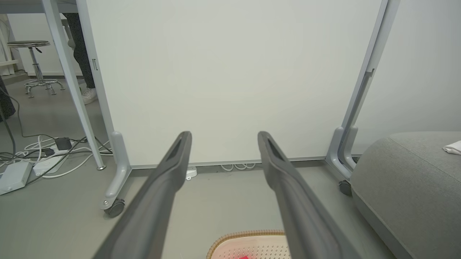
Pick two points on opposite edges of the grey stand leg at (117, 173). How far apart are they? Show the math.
Actual span ≈ 27.3 cm
Endpoints: (111, 216), (123, 140)
Span in the image = sqrt((123 - 111)^2 + (216 - 140)^2) = 77 px
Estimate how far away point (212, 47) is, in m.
0.588
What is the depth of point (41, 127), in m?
1.232
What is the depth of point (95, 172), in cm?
81.7
